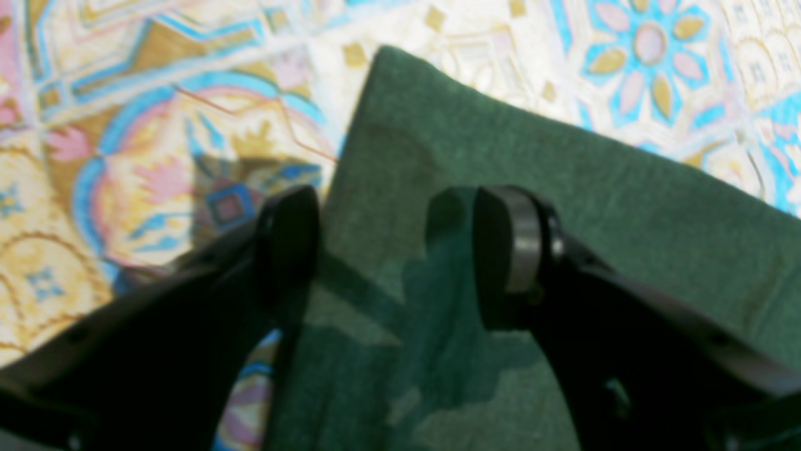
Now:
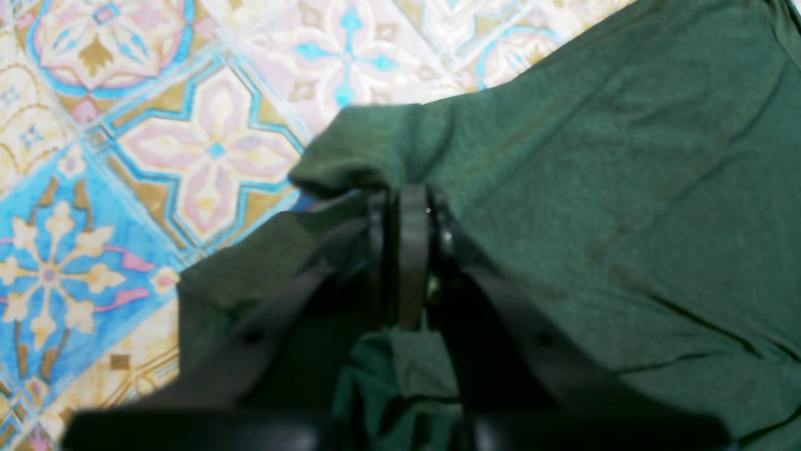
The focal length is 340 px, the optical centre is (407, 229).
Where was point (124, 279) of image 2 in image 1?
out of view
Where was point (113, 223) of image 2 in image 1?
out of view
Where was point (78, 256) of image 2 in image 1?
out of view
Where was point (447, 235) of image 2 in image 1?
on the gripper
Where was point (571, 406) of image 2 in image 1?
on the gripper
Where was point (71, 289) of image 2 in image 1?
out of view
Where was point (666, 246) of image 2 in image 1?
out of view
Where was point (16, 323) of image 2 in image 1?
out of view
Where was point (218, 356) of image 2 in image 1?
on the gripper
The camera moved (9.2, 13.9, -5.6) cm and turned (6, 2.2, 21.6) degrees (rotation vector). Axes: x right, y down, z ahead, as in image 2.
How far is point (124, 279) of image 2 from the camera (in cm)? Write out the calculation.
In image 1: out of view, so can't triangulate
Estimated depth ≈ 15.6 cm
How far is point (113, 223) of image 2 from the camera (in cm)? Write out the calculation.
In image 1: out of view, so can't triangulate
Estimated depth ≈ 15.9 cm
